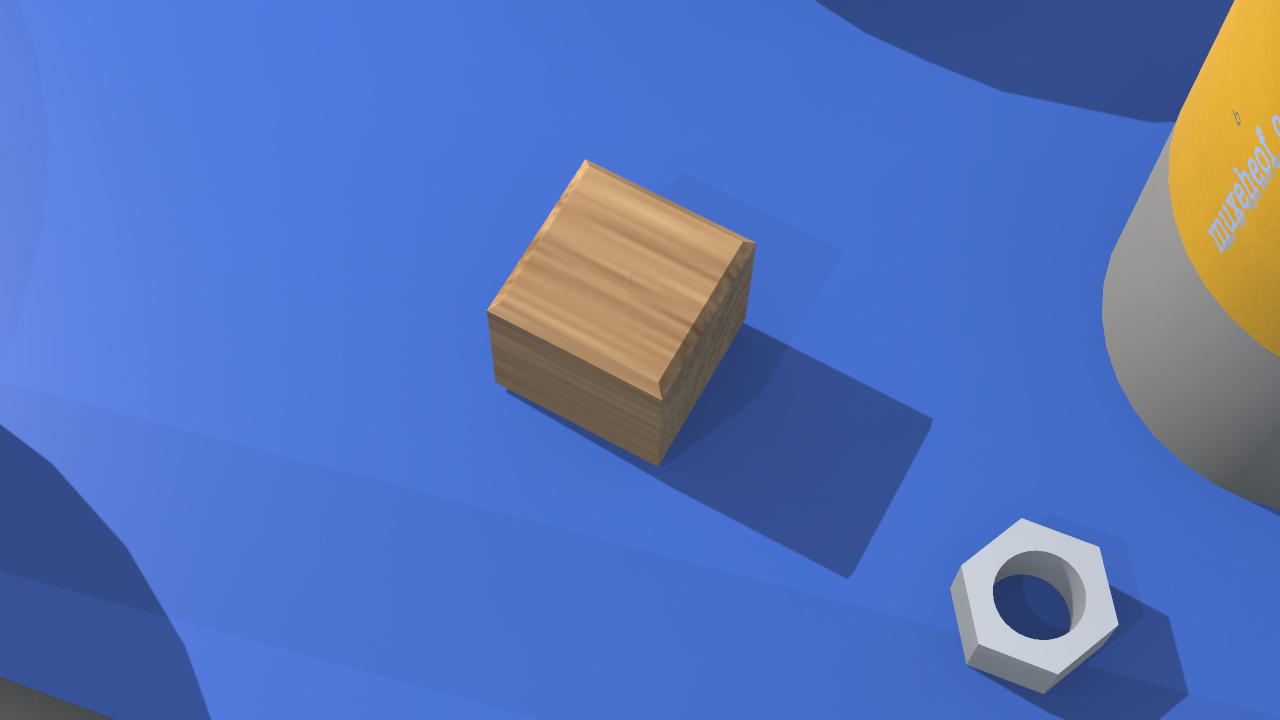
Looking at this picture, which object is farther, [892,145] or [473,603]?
[892,145]

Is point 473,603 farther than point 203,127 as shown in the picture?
No

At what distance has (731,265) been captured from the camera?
0.278 m

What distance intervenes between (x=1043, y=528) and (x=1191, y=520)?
2.6cm

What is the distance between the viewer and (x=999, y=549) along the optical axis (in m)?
0.279

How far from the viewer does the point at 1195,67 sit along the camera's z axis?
32.4 centimetres

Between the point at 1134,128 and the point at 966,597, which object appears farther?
the point at 1134,128

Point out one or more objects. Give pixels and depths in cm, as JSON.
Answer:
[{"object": "nut", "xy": [1048, 564], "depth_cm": 28.3}]

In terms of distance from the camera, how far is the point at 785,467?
0.295 meters

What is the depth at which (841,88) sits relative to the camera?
1.053 feet

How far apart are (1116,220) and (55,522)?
0.534ft

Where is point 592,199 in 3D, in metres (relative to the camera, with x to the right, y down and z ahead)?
(-0.007, -0.022, 0.282)

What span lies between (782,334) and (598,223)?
3.8 centimetres

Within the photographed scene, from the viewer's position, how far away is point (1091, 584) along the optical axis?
27.7 cm

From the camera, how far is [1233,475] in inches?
11.40

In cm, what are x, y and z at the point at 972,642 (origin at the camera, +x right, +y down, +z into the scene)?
(4.5, 3.8, 27.7)

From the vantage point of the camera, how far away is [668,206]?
281 millimetres

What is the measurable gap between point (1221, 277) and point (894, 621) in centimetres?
6.6
